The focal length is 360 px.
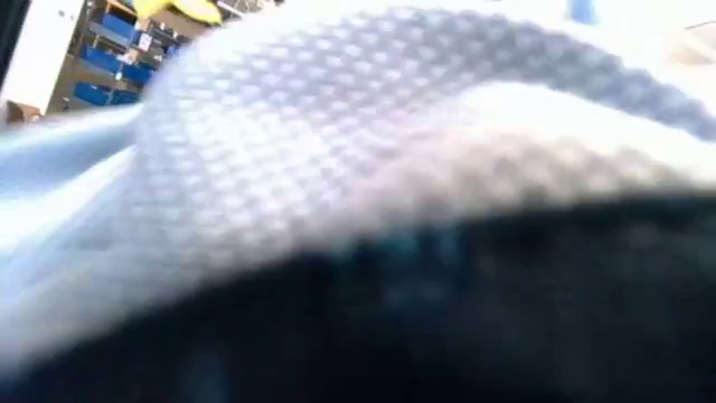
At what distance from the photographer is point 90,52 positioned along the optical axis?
10.400 feet

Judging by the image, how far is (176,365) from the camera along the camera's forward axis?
0.114 ft

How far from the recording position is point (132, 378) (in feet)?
0.116

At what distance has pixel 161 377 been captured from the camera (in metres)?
0.035

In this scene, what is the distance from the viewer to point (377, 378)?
3.5 cm

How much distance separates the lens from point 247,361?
0.113 feet
